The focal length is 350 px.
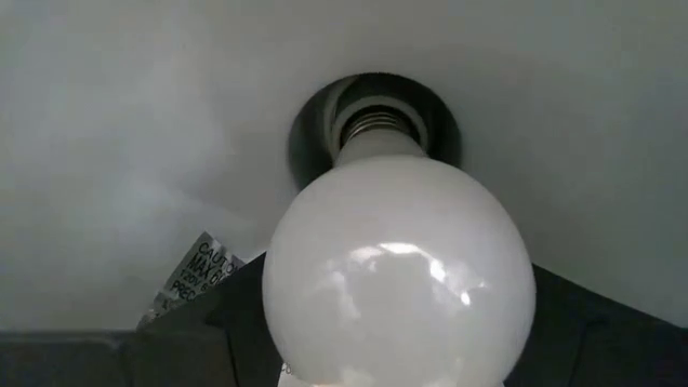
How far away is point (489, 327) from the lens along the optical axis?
0.197 ft

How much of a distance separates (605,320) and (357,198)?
0.05 meters

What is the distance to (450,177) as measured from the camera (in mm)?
70

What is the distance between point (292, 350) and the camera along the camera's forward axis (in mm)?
62

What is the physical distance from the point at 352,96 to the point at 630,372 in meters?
0.11

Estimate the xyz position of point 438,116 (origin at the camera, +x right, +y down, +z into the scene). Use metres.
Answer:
(0.035, -0.029, 0.130)

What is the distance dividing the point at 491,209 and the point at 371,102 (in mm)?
72

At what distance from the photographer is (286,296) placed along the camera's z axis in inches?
2.47

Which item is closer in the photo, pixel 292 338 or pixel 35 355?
pixel 35 355

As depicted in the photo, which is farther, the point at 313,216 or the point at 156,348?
the point at 313,216

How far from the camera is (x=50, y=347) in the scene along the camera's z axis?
3.5cm

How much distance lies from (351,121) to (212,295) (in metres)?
0.08

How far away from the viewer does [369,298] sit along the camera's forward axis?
5.8 centimetres

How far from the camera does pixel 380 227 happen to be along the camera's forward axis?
60 mm

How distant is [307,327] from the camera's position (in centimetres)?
6.0

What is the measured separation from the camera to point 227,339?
5.8 centimetres

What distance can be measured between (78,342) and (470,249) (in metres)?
0.06

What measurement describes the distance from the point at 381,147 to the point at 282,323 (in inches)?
2.04

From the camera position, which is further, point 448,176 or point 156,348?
point 448,176

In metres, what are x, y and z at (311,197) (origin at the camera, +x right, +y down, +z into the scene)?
(-0.007, 0.001, 0.071)

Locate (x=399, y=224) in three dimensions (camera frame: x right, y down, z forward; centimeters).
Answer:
(1.0, 0.5, 6.0)
